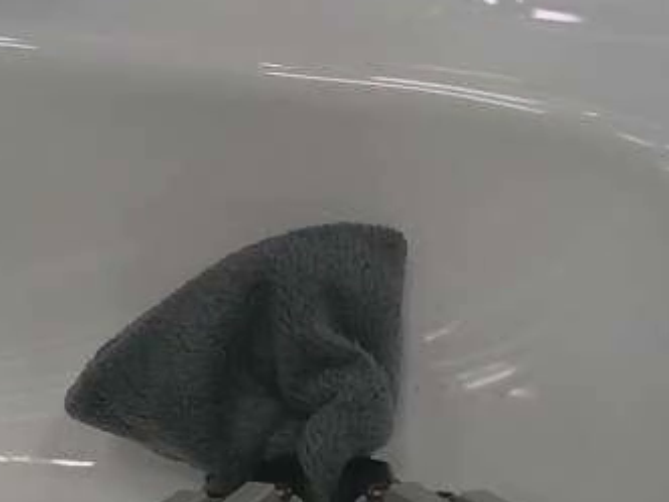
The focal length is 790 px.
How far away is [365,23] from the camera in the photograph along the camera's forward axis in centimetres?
24.1

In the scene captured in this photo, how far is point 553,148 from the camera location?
0.712ft

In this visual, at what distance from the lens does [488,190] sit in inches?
8.64

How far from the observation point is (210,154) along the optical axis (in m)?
0.216

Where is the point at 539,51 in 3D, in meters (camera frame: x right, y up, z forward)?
(0.060, 0.059, 0.241)

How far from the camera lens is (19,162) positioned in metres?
0.215

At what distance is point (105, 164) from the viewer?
8.50 inches

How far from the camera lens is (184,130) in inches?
8.43

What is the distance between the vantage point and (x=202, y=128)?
8.43 inches

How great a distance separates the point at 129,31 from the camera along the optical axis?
217 millimetres

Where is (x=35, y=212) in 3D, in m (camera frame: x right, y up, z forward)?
(-0.086, 0.011, 0.220)

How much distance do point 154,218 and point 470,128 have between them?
0.298 feet

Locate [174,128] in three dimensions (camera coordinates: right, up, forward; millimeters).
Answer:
(-44, 33, 214)
